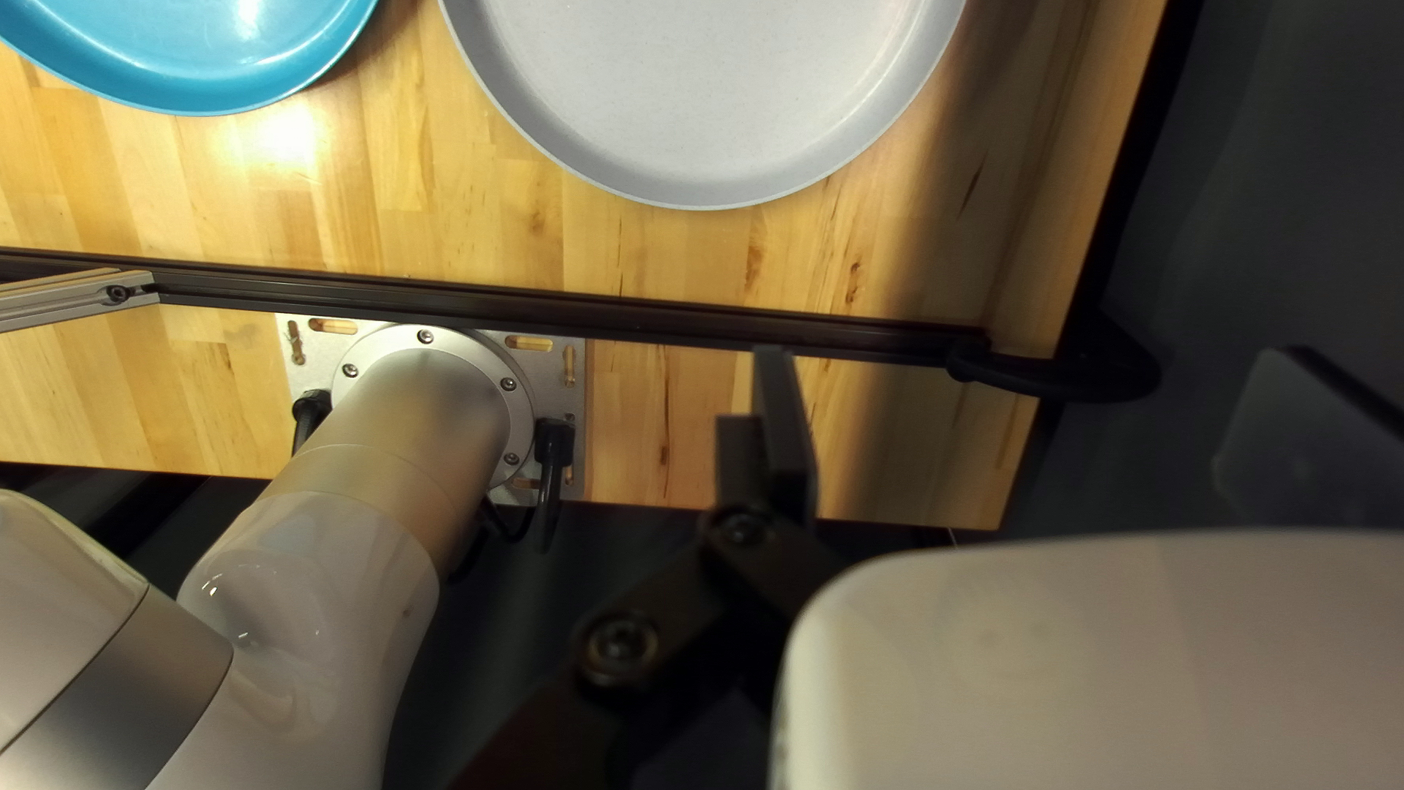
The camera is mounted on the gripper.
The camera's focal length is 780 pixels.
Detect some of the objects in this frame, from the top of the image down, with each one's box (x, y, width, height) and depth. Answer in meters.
1. blue round plate: [0, 0, 376, 116]; 0.396 m
2. gray round plate: [440, 0, 525, 209]; 0.400 m

